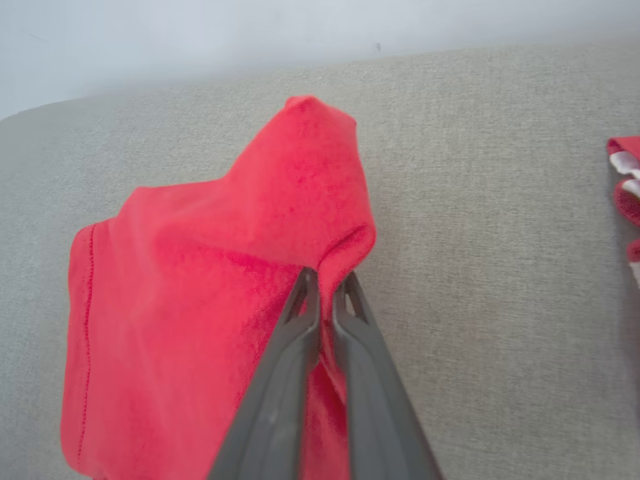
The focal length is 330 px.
the spot at (433,47) z-depth: 380mm
the spot at (507,145) z-depth: 194mm
nearer the camera, the spot at (622,221) or the spot at (375,99): The spot at (622,221)
distance from the spot at (507,145) to the spot at (375,99): 100mm
